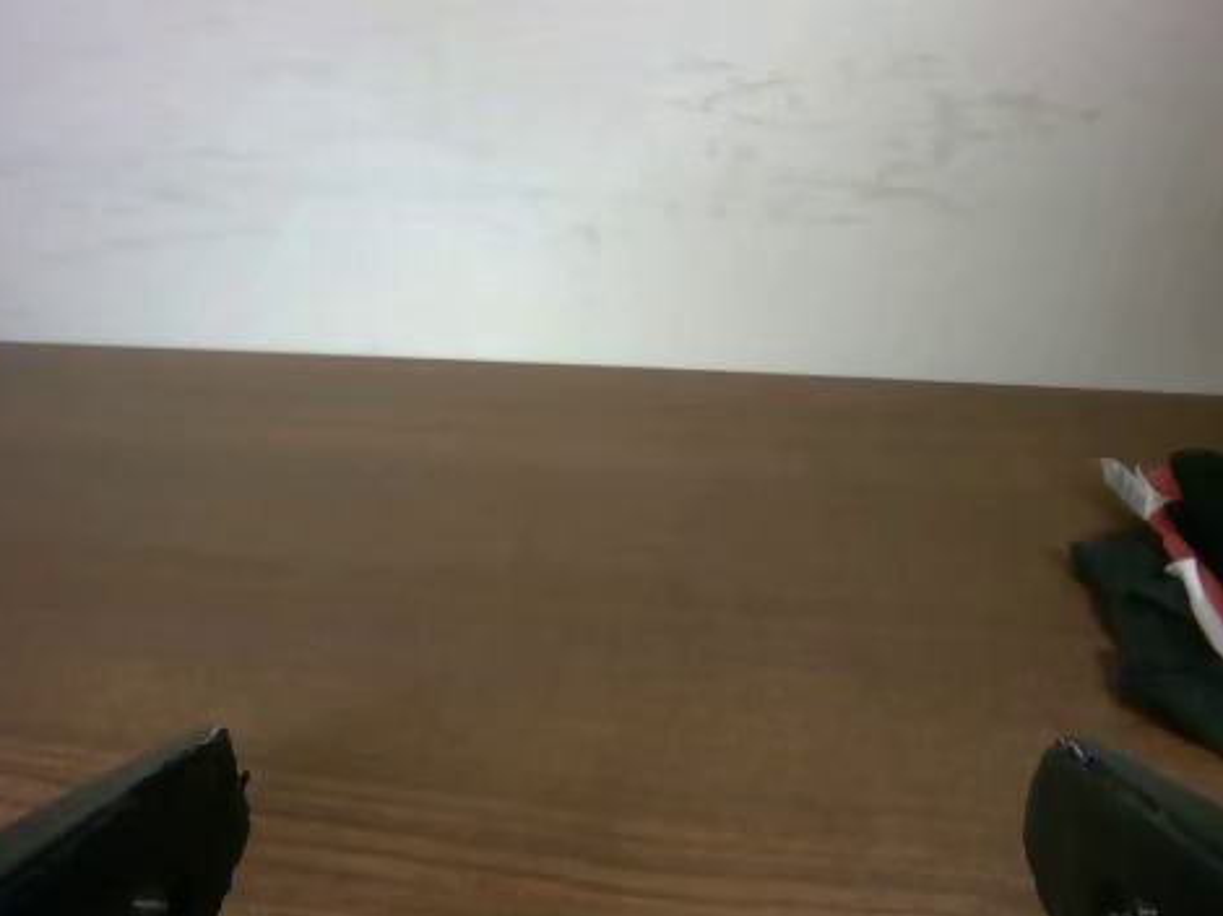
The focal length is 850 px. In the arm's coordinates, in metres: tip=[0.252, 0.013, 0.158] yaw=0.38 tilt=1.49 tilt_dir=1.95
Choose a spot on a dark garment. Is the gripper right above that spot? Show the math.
Dark garment: at (1182, 688)
Where the gripper would land: below the image
Error right in the image ≈ 0.220 m
Error up in the image ≈ 0.185 m
Image right, in the arm's axes = (cos(yaw), sin(yaw)) = (cos(0.38), sin(0.38)) = (0.929, 0.371)
Image up, in the arm's axes = (-sin(yaw), cos(yaw)) = (-0.371, 0.929)
Move = error right × image right + error up × image up = 0.220 × (0.929, 0.371) + 0.185 × (-0.371, 0.929) = (0.136, 0.253) m
Target = tip + move = (0.252, 0.013) + (0.136, 0.253) = (0.388, 0.266) m
Distance to move = √(0.136² + 0.253²) = 0.287 m
Lined up (within 0.02 m)? 0.287 ≥ 0.02, so no
